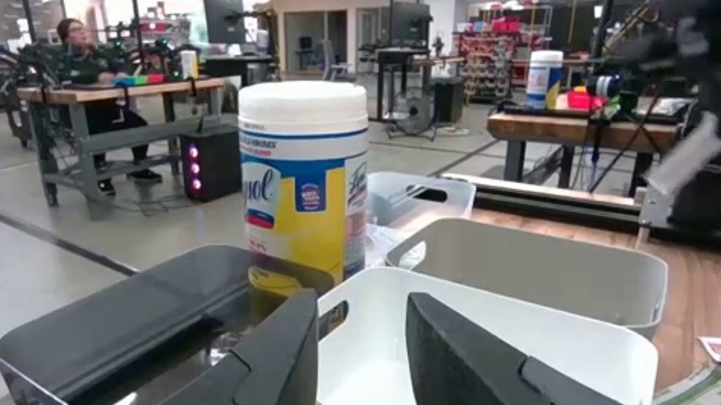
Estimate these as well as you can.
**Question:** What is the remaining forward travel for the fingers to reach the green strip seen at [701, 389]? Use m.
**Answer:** 0.208 m

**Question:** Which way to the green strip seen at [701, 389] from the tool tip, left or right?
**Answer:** right

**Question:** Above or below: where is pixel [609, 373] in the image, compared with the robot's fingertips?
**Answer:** below

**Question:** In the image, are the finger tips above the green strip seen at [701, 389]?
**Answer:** yes

